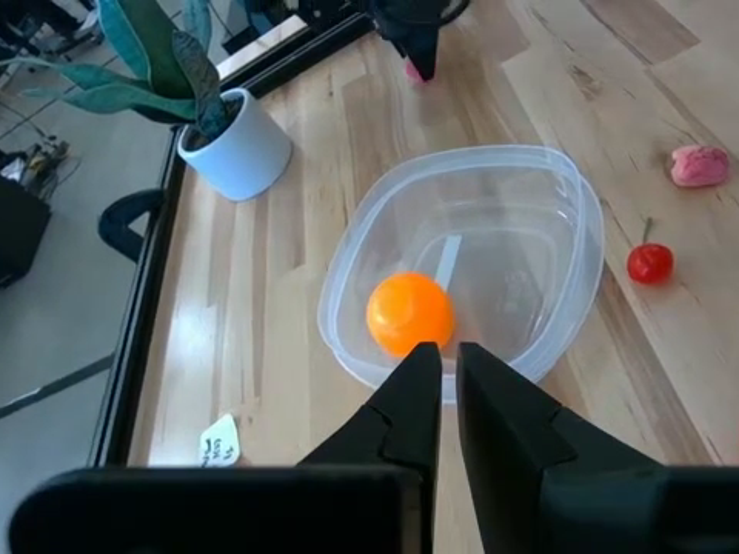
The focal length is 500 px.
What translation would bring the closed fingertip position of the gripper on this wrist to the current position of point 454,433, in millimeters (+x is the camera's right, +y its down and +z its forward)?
(30, 69, 172)

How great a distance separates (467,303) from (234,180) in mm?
305

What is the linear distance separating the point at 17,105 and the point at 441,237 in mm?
4830

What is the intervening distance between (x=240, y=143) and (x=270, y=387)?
251mm

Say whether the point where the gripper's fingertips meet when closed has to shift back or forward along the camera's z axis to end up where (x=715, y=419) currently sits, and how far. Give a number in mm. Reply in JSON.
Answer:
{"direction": "forward", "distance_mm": 108}

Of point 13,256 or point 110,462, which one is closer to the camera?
point 110,462

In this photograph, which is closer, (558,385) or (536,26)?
(558,385)

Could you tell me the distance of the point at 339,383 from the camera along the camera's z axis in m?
0.343

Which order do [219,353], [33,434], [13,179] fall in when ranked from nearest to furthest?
[219,353] → [33,434] → [13,179]

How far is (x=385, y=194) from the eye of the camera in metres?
0.427

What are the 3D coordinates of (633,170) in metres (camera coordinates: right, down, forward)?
(0.172, -0.070, 0.310)

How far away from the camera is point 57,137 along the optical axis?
166.29 inches

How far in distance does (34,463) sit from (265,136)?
2.148m

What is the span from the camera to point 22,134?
4.070m

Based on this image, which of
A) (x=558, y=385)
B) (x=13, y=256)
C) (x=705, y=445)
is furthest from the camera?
(x=13, y=256)

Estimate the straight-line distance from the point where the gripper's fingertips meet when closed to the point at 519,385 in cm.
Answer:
2.8

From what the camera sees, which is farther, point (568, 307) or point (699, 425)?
point (568, 307)

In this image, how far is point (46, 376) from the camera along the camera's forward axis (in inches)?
93.95

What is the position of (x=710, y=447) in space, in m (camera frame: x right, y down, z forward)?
(0.154, 0.077, 0.211)

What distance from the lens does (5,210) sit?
3227 mm

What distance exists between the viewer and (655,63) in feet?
1.146

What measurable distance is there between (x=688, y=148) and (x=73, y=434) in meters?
2.310

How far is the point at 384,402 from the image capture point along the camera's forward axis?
7.5cm

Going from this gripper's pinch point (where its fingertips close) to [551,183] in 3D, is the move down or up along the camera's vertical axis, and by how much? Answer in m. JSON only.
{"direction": "up", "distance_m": 0.085}

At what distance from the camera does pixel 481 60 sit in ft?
1.521

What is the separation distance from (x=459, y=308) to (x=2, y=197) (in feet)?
12.354

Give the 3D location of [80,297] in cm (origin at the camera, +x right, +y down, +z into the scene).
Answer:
(-145.9, 10.6, 264.3)
